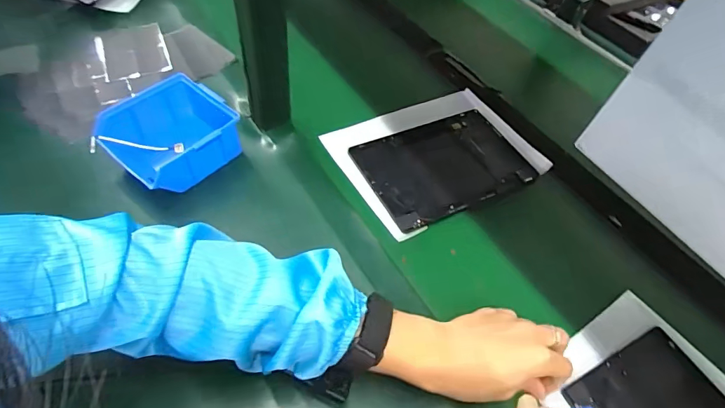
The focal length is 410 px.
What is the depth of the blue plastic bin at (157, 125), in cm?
51.8
